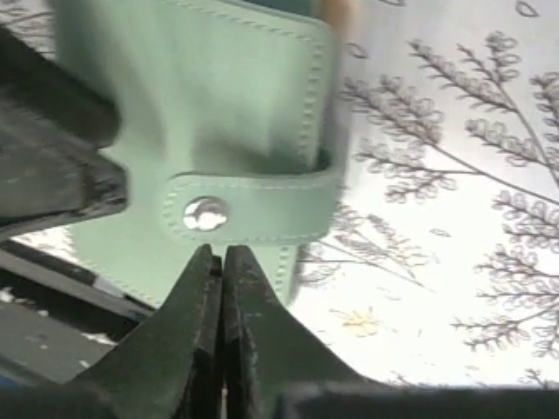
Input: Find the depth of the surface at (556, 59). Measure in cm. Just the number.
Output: 14.8
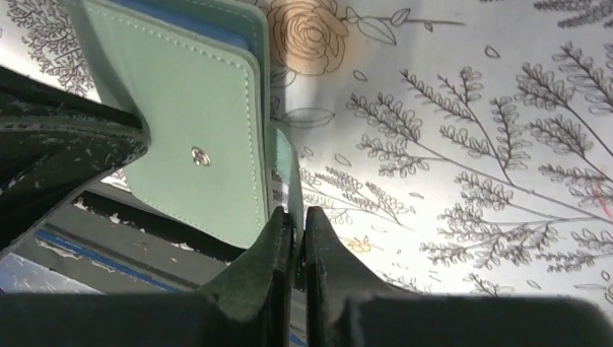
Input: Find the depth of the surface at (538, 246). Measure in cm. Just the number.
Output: 15.3
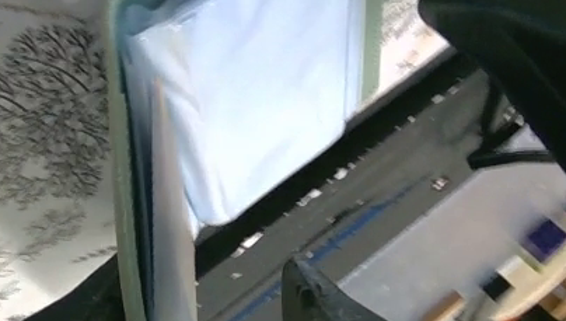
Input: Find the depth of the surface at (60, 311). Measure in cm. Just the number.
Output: 9.5
